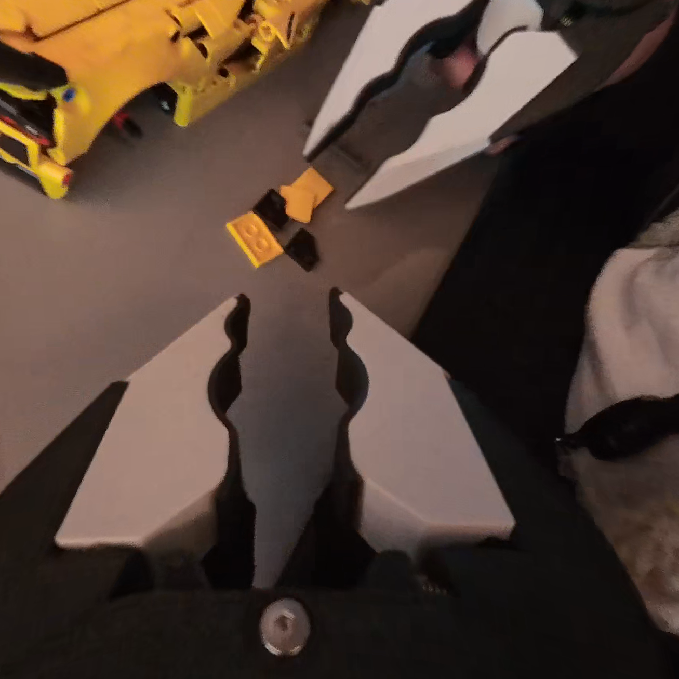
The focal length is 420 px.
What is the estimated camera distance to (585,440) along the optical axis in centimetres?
21.0

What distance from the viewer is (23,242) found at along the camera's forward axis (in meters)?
0.145

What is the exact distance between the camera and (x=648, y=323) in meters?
0.228

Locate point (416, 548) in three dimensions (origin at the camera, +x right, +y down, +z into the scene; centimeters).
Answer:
(1.1, 3.2, 6.7)

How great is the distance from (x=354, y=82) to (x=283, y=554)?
0.198 m

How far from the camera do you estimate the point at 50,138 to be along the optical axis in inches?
4.89

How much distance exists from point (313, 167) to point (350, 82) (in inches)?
1.87

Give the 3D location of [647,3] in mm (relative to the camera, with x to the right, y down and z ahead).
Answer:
(110, -122, 164)

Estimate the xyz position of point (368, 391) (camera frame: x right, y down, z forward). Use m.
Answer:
(0.006, 0.011, 0.093)

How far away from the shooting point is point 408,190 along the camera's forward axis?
24.8 cm

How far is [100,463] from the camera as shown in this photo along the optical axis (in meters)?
0.070

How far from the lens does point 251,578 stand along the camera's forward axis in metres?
0.156

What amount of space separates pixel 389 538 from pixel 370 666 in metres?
0.024

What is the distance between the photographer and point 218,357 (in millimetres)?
98

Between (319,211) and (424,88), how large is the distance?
5.23 inches

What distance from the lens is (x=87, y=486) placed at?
66 millimetres

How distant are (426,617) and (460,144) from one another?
17.8 centimetres

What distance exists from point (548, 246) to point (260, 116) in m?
0.181
